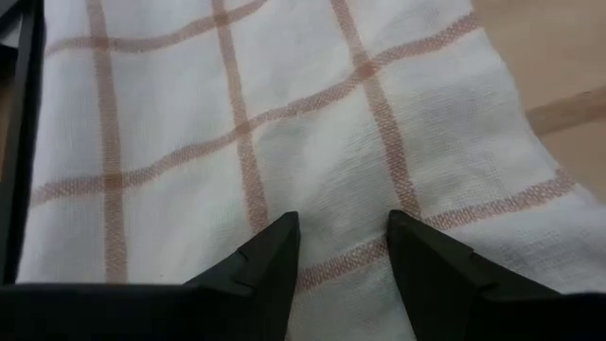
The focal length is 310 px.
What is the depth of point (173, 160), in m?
0.12
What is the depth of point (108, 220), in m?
0.12
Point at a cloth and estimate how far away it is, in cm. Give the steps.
Position in the image: (239, 112)
Endpoints: (34, 170), (561, 170)
Apparent size = 561 − 34 = 527 px
Real size ≈ 19.0 cm
Distance = focal length × real size / apparent size = 310 × 19.0 / 527 = 11.2 cm
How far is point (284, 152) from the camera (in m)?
0.11
